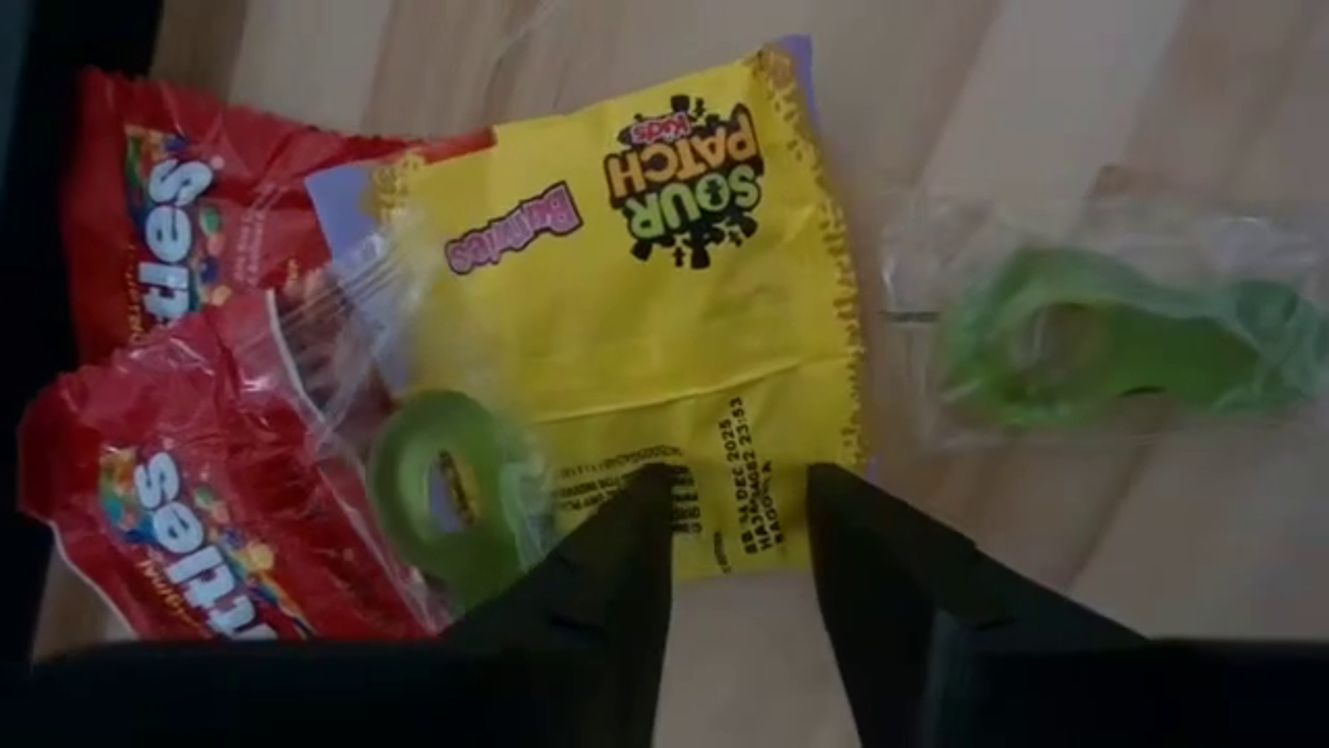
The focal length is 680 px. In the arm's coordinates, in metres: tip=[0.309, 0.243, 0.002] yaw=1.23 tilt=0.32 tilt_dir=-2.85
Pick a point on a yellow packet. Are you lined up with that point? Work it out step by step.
Yellow packet: at (644, 294)
Going straight down, the gripper lands at: (731, 497)
Error right in the picture ≈ -0.013 m
Error up in the picture ≈ 0.033 m
Picture right, in the arm's axes = (cos(yaw), sin(yaw)) = (cos(1.23), sin(1.23)) = (0.334, 0.942)
Picture up, in the arm's axes = (-sin(yaw), cos(yaw)) = (-0.942, 0.334)
Move = error right × picture right + error up × picture up = -0.013 × (0.334, 0.942) + 0.033 × (-0.942, 0.334) = (-0.035, -0.001) m
New position = tip + move = (0.309, 0.243) + (-0.035, -0.001) = (0.274, 0.242) m
Distance to move = √((-0.035)² + (-0.001)²) = 0.035 m
Lined up (within 0.02 m)? 0.035 ≥ 0.02, so no
